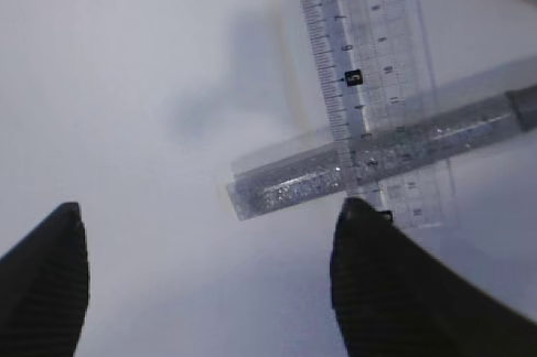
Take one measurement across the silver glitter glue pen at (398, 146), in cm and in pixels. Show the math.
Real size ≈ 1.4 cm
Edges: (394, 130), (406, 171)
Size in pixels = sqrt((406 - 394)^2 + (171 - 130)^2) = 43 px
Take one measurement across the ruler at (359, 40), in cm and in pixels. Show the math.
Real size ≈ 3.9 cm
Edges: (312, 51), (424, 26)
Size in pixels = sqrt((424 - 312)^2 + (51 - 26)^2) = 115 px
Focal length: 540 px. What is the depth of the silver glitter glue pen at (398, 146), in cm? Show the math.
Distance = focal length * real size / size in pixels = 540 * 1.4 / 43 = 17.6 cm
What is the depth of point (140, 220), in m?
0.216
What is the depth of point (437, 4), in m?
0.174
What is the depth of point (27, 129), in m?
0.211
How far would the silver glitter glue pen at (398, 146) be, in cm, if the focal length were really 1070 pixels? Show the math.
Distance = focal length * real size / size in pixels = 1070 * 1.4 / 43 = 34.8 cm
